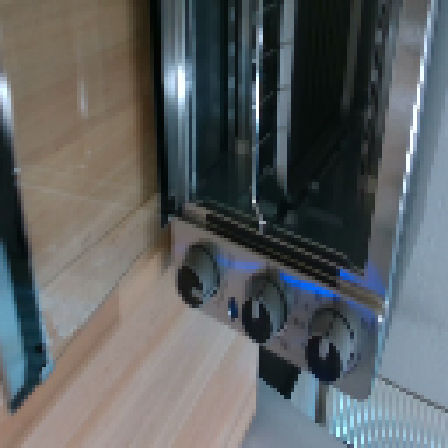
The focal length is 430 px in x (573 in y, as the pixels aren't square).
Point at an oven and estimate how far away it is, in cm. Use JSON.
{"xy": [288, 131], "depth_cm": 35.2}
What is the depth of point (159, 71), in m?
0.36
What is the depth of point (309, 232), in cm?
36.6
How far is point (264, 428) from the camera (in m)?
0.83
